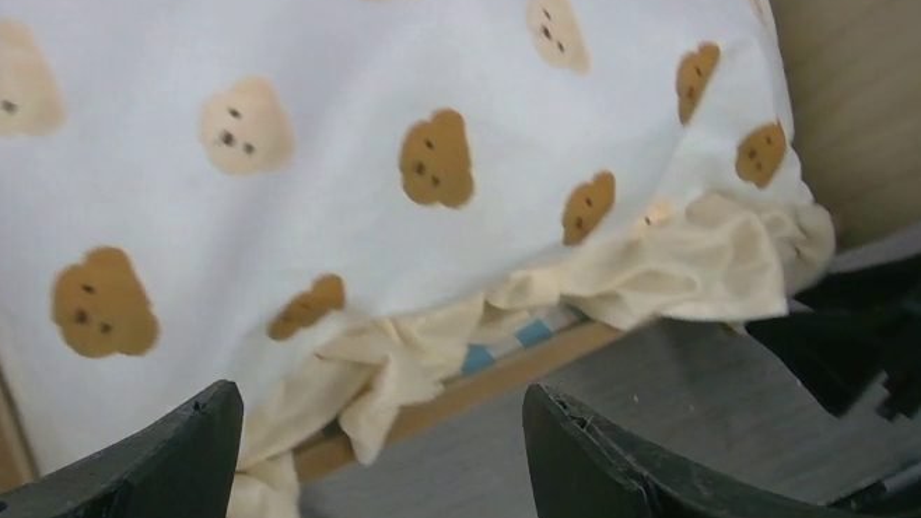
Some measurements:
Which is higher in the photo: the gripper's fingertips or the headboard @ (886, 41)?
In the photo, the headboard @ (886, 41) appears higher than the gripper's fingertips.

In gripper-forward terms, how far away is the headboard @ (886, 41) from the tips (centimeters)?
That'd be 25.2 cm.

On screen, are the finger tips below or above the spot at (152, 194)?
The finger tips appear below the spot at (152, 194) in the photo.

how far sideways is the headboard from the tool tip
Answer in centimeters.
Estimate: 27.6 cm right.

